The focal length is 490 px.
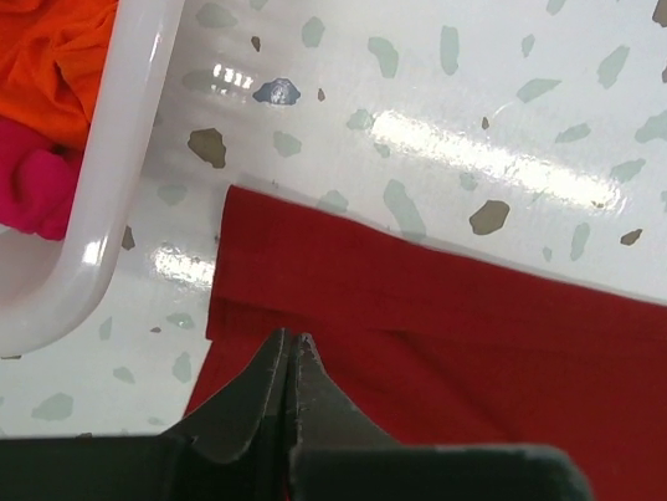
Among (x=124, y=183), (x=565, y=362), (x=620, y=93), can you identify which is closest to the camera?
(x=124, y=183)

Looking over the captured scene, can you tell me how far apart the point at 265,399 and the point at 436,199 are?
6.01 inches

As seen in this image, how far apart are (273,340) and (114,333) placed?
0.459ft

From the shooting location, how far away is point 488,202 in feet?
0.727

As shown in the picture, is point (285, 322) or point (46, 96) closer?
point (46, 96)

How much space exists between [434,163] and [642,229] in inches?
4.02

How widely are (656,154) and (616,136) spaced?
0.020 meters

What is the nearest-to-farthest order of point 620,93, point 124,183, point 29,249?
point 124,183
point 29,249
point 620,93

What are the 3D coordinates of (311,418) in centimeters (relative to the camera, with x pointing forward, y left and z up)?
(8.1, 0.4, -2.8)

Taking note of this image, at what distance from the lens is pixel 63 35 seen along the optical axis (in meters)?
0.149

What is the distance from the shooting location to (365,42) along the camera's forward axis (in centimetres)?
20.5

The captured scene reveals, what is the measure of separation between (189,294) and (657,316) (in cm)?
22.4

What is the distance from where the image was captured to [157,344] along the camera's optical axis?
23.8 cm

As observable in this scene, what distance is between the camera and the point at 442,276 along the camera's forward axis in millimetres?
225

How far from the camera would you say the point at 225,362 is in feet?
0.785

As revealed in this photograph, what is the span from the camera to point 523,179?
219mm

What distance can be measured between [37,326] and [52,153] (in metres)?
0.067

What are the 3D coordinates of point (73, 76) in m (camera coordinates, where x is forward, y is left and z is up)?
(0.152, 0.083, 0.056)

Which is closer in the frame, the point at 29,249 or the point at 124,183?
the point at 124,183

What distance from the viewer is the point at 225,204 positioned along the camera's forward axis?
21.8 centimetres

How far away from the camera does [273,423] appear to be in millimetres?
80

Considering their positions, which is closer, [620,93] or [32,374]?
[620,93]

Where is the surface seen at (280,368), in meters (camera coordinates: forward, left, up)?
(0.109, 0.012, -0.027)
